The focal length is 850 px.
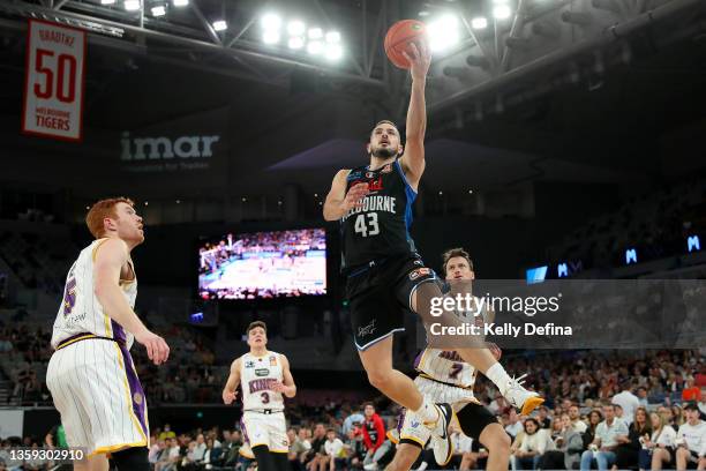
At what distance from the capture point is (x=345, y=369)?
3081 centimetres

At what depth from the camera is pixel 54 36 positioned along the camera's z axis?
63.3 ft

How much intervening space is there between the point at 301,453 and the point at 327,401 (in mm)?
11526

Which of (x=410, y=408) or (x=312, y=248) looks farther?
(x=312, y=248)

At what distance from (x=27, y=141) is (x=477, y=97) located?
68.1 feet

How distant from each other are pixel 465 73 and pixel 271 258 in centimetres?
1246

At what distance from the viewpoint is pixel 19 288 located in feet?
104

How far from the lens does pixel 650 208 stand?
2961 cm

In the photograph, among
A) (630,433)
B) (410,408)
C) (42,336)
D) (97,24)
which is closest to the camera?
(410,408)

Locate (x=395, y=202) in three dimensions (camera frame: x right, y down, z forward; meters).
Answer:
(0.31, -0.24, 6.35)

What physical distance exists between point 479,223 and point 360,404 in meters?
8.60

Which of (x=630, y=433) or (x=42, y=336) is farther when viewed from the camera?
(x=42, y=336)

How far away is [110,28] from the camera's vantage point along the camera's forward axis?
2056 centimetres

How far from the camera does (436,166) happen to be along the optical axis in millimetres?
29797

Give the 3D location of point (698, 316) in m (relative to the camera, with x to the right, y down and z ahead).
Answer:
(8.40, 1.98, 20.77)

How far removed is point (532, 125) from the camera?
1119 inches

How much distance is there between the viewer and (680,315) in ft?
69.2

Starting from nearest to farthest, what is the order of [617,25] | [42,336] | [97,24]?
[617,25], [97,24], [42,336]

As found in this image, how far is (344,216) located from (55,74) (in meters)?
14.9

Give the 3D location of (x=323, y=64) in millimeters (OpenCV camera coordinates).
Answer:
(-793, -4616, 23016)

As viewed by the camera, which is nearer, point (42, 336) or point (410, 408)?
point (410, 408)

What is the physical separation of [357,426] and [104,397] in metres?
14.1

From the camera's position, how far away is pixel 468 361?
664 centimetres
